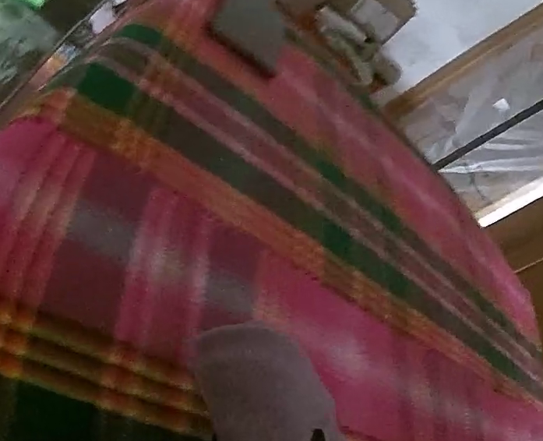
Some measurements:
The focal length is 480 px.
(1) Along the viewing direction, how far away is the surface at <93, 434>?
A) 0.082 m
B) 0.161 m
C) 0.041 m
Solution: B)
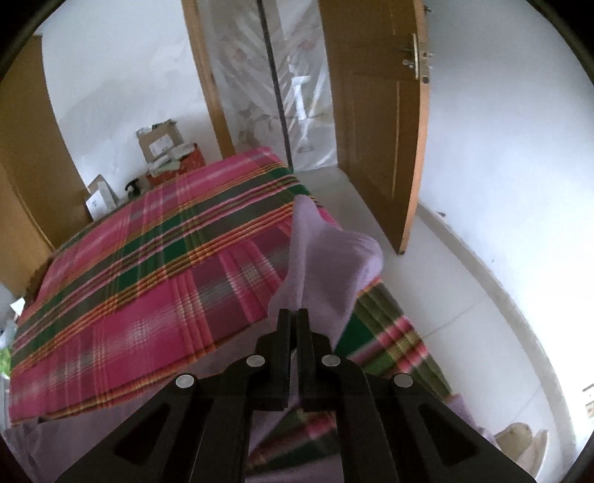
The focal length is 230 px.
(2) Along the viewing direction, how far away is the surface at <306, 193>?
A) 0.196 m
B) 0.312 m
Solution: B)
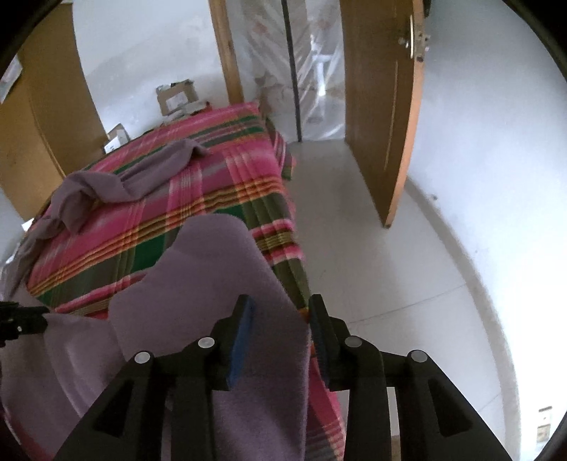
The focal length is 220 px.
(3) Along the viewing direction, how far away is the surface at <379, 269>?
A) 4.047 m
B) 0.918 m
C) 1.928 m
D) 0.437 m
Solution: B)
